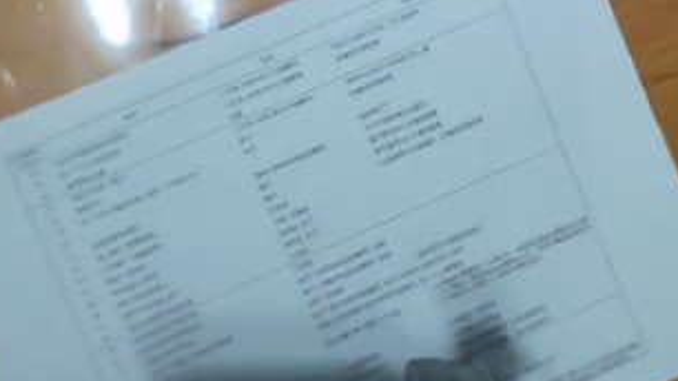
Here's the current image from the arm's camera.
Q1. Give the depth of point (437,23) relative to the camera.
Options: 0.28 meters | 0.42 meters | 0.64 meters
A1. 0.42 meters

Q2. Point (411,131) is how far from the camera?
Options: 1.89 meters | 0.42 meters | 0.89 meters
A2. 0.42 meters

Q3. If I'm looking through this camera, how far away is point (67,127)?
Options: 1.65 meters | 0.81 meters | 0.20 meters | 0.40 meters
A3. 0.40 meters

